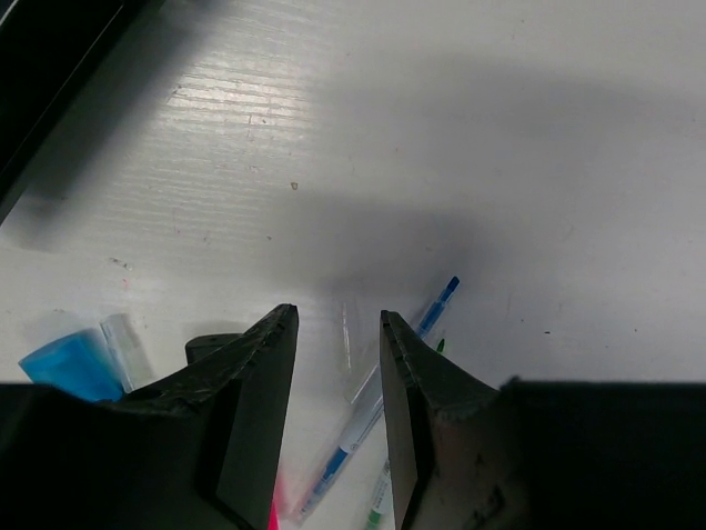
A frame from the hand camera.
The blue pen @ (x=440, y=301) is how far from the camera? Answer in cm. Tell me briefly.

The range from the camera to the blue pen @ (x=440, y=301) is 17.9 cm.

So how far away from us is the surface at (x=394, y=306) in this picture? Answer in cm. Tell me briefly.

The camera sees the surface at (x=394, y=306) at a depth of 18.1 cm.

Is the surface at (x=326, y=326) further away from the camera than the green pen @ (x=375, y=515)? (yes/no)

No

